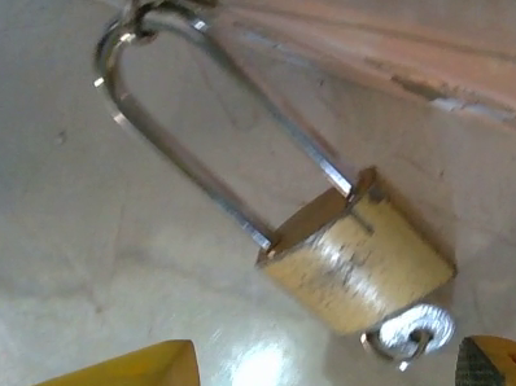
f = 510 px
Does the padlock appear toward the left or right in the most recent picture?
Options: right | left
right

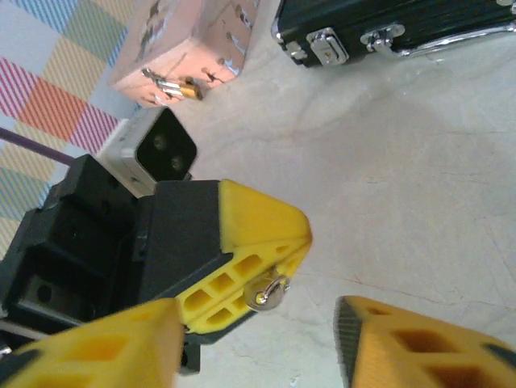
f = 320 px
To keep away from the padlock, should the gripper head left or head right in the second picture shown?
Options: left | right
right

